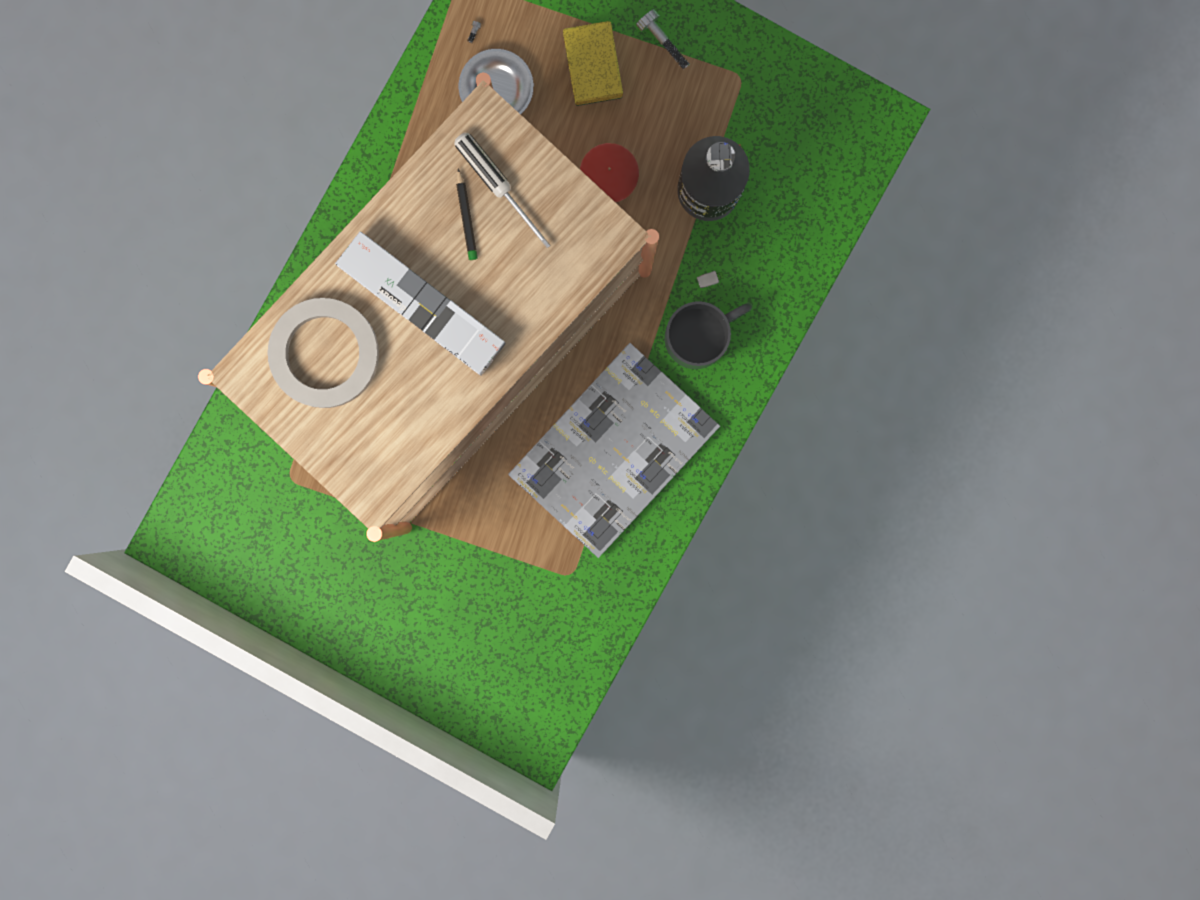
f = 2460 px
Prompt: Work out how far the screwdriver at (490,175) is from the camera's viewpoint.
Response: About 2.54 m.

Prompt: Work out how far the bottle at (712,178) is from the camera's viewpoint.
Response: About 2.73 m.

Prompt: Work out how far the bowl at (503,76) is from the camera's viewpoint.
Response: About 2.96 m.

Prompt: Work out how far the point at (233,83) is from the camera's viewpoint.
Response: About 3.64 m.

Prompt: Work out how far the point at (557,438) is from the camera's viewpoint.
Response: About 2.93 m.

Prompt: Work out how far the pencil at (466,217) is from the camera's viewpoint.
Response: About 2.55 m.

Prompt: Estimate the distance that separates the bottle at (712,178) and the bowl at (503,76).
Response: About 0.37 m.

